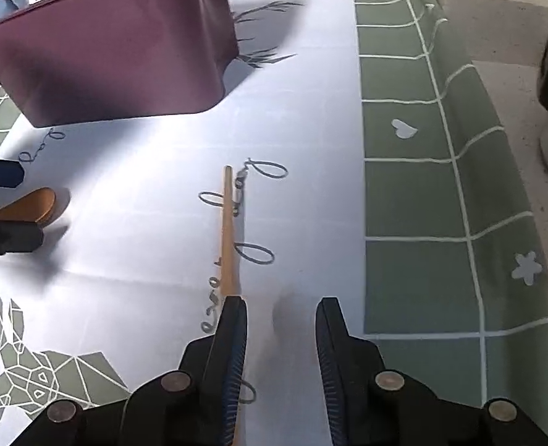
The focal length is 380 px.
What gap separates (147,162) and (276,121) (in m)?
0.082

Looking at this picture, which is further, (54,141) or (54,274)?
(54,141)

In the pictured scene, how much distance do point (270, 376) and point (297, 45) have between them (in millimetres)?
230

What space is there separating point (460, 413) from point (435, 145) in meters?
0.158

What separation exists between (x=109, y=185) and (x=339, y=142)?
139mm

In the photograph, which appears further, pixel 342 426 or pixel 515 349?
pixel 515 349

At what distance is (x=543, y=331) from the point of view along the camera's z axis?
11.5 cm

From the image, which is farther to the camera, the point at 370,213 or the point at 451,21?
the point at 451,21

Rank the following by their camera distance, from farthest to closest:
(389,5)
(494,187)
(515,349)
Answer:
(389,5)
(494,187)
(515,349)

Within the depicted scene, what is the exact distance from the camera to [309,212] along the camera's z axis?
18.3 centimetres

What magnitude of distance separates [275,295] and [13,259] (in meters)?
0.166

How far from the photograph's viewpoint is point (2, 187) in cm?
23.6

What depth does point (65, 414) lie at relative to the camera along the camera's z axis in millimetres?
64

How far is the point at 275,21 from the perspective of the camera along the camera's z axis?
291mm

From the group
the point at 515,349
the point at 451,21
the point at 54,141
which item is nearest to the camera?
the point at 515,349

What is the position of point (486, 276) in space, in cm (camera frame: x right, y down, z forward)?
(9.2, 2.4, 14.5)

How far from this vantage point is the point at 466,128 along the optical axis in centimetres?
17.9

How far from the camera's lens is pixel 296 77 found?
24.3 centimetres

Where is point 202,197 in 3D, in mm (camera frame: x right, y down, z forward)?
(-38, -13, 198)

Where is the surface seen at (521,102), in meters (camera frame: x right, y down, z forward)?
(0.165, -0.079, 0.206)

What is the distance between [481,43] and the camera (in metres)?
0.221

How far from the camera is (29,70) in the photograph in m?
0.211

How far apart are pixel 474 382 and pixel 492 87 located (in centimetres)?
19.4
